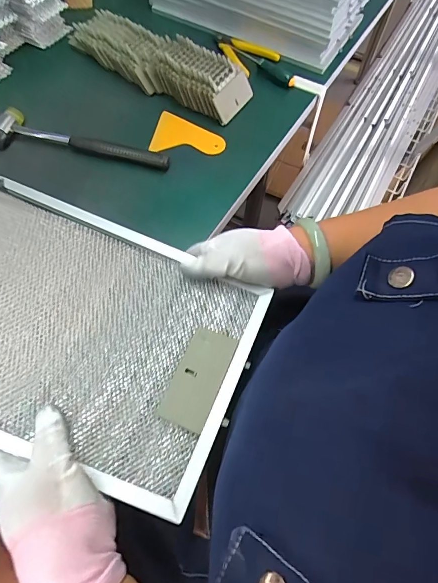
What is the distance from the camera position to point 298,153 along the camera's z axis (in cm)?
147.3

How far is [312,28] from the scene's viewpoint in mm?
578

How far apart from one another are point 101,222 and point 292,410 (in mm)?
295

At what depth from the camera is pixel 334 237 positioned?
37.2 centimetres

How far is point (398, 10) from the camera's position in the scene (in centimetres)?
119.3

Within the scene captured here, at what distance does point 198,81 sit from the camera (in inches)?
20.31

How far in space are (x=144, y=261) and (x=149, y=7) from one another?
0.554m

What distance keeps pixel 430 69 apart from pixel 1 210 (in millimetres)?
1006

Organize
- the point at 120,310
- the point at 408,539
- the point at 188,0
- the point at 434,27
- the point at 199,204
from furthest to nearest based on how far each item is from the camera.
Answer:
1. the point at 434,27
2. the point at 188,0
3. the point at 199,204
4. the point at 120,310
5. the point at 408,539

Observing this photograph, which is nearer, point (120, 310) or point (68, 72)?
point (120, 310)

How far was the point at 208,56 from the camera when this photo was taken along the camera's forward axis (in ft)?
1.763

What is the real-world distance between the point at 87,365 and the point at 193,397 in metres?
0.098

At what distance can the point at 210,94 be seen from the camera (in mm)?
515

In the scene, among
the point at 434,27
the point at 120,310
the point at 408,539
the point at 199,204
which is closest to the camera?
the point at 408,539

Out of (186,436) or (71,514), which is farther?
(186,436)

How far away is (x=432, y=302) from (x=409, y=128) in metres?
0.791

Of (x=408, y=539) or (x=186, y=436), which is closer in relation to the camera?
(x=408, y=539)

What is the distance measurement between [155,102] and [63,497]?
50.8 cm

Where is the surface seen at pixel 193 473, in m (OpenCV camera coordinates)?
(-0.019, 0.139, 0.312)

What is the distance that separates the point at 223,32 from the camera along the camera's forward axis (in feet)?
2.073

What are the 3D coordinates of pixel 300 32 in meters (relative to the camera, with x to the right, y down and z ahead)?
(0.129, -0.414, 0.588)

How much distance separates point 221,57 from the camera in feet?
1.760

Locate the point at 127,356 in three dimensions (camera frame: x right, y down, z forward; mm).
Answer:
(-82, 57, 353)
